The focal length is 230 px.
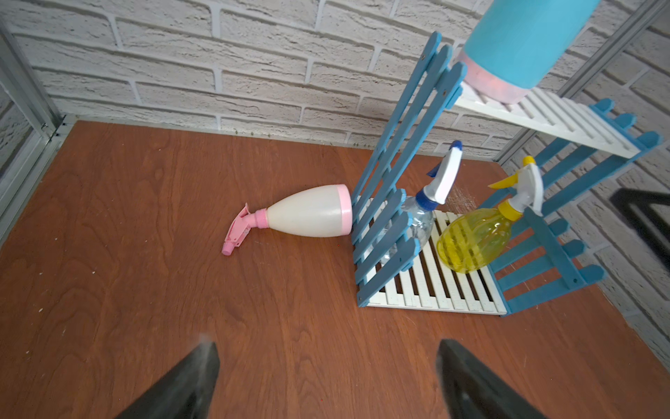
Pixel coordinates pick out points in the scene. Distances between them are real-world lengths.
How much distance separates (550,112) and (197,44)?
53.5 cm

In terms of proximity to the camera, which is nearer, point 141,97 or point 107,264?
point 107,264

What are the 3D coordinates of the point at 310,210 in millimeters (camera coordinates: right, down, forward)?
(-32, -9, 374)

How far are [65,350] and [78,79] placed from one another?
1.390 feet

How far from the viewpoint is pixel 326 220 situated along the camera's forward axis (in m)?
0.375

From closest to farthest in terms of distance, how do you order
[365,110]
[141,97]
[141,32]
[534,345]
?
[141,32]
[534,345]
[141,97]
[365,110]

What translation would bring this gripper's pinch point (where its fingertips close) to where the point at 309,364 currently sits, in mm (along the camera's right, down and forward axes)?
(-27, 133, 216)

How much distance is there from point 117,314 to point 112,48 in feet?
1.320

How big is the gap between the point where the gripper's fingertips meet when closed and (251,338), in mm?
259

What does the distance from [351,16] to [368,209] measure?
33.7 cm

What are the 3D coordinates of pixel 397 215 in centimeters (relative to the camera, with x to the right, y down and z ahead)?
(8.8, -0.1, 30.9)

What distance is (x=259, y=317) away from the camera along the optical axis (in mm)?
327

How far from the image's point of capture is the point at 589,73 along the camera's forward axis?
62.4cm

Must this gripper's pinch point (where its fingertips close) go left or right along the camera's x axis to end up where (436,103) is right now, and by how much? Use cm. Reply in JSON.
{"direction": "right", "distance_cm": 11.6}

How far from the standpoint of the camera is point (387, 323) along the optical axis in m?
0.370

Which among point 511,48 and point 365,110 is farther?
point 365,110

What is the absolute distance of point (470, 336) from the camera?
0.397 meters

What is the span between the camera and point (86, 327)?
0.894 ft

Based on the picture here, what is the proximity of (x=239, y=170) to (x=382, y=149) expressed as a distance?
0.279 meters

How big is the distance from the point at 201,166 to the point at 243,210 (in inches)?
5.23

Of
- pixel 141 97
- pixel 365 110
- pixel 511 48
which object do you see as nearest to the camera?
pixel 511 48

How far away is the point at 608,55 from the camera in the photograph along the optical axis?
0.594m

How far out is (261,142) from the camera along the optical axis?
526 millimetres

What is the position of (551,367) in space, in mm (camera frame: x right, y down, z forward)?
(383, 244, 405)

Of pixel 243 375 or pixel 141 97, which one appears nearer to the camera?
pixel 243 375

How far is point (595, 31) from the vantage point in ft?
1.830

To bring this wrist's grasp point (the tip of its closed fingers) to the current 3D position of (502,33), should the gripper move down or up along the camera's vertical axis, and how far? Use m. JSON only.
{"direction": "up", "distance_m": 0.208}
